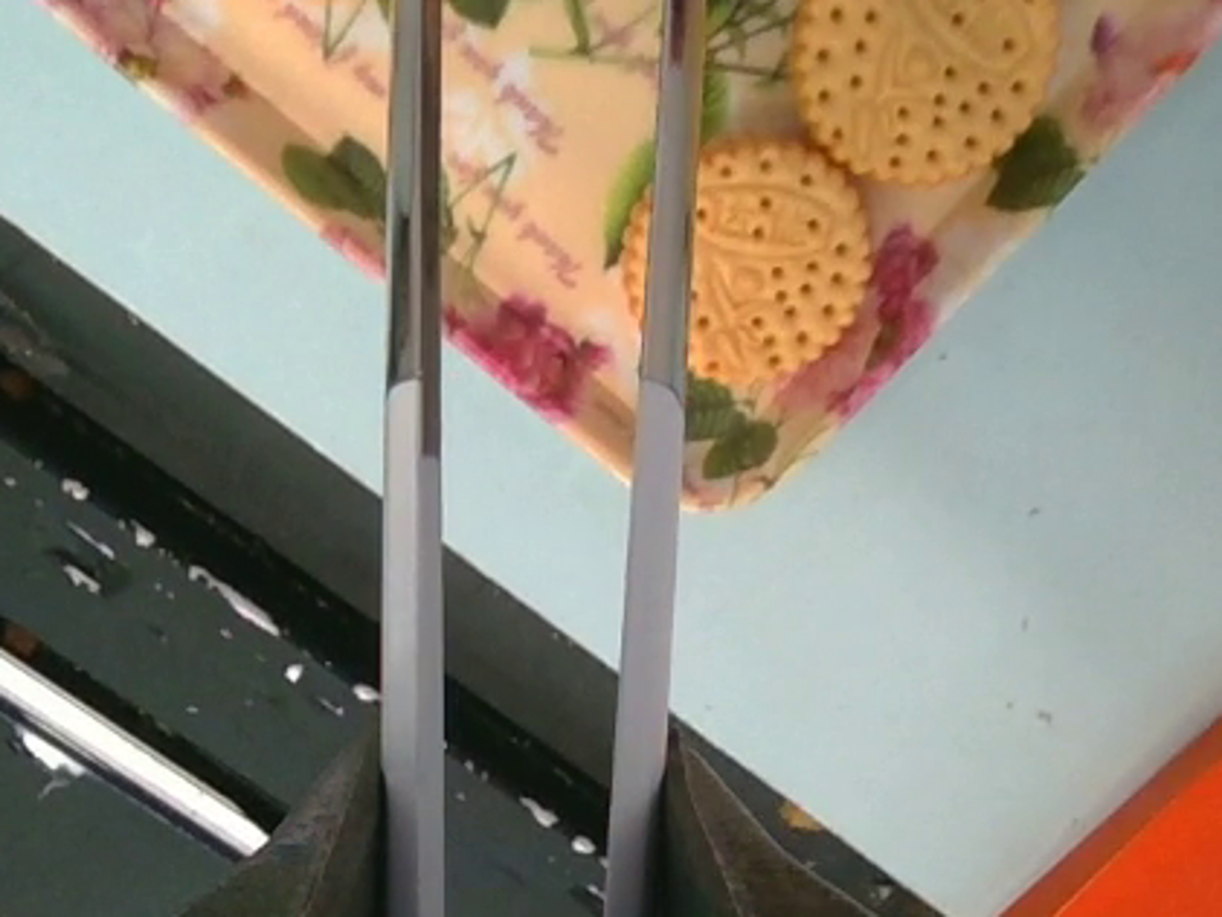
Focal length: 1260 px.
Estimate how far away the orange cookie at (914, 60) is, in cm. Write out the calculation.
Physical span ≈ 4.7 cm
Opposite edges: (790, 60), (1052, 60)
Span in the image = 1052 - 790 = 262 px
Depth = focal length · physical span / span in the image = 1260 · 4.7 / 262 = 22.6 cm
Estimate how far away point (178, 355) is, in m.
0.274
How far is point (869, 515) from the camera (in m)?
0.277
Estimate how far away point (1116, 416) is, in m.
0.265
